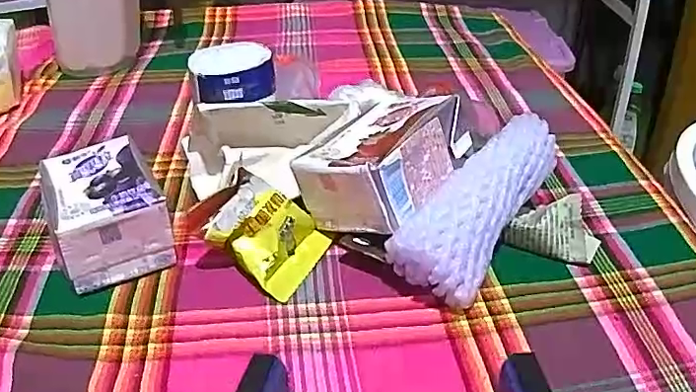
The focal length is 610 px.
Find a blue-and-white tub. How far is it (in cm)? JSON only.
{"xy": [234, 74], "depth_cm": 30.2}
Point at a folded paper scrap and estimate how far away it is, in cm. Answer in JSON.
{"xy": [552, 229], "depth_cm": 28.0}
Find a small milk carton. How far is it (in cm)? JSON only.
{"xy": [105, 212], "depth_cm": 23.2}
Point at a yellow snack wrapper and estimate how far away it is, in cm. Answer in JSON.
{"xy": [273, 239], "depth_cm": 25.5}
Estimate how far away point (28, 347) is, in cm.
21.1
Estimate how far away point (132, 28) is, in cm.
44.4
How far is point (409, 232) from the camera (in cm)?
24.4
